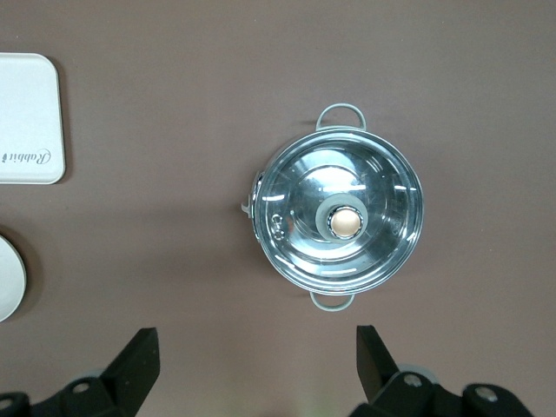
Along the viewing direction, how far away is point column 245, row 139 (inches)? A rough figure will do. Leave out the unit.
23
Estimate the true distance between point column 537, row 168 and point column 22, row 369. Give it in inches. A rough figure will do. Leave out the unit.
41
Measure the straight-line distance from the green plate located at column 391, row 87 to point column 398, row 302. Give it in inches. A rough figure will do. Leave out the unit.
green plate not visible
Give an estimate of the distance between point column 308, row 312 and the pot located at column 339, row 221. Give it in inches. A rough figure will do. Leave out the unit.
10
